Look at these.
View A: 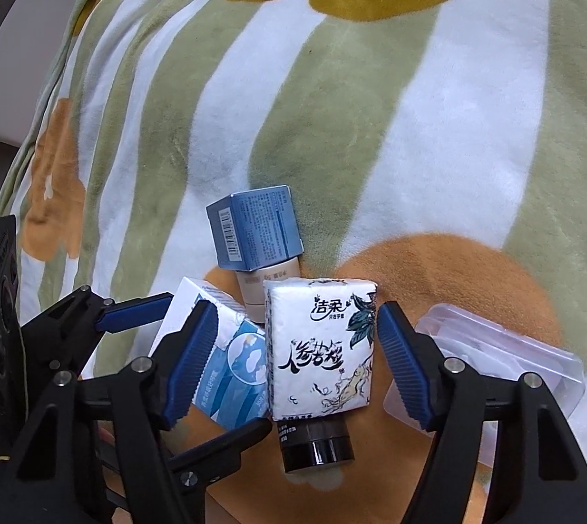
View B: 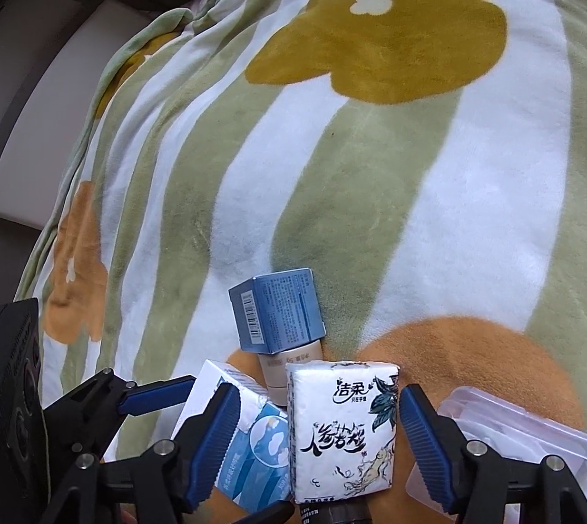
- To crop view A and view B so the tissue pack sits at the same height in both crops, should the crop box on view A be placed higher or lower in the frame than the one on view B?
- higher
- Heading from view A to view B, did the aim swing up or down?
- up
